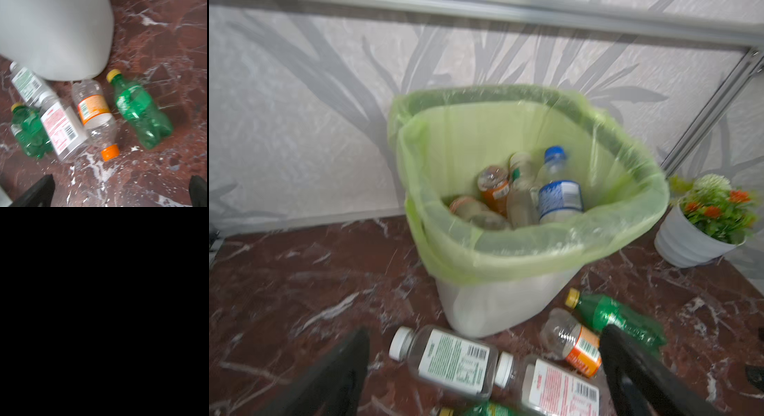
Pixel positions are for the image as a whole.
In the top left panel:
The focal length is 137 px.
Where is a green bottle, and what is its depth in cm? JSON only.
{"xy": [140, 113], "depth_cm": 23.3}
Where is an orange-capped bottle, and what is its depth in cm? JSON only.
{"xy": [94, 115], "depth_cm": 24.8}
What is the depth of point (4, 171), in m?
0.335
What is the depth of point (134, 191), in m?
0.247
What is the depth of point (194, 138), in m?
0.245
